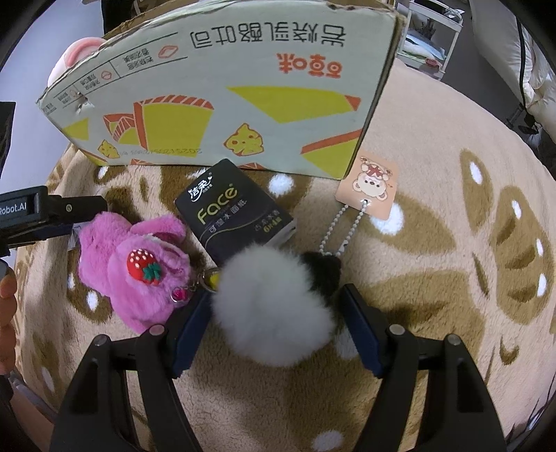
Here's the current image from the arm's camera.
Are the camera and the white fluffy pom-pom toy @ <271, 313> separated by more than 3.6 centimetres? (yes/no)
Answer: Yes.
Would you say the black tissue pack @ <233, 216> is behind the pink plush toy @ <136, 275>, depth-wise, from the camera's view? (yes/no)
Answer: Yes.
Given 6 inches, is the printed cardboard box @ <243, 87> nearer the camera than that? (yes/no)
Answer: Yes.
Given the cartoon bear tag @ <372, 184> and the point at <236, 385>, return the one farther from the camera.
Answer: The cartoon bear tag @ <372, 184>.
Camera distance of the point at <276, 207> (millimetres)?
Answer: 111 millimetres.
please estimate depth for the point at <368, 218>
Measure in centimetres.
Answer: 13.0 centimetres.
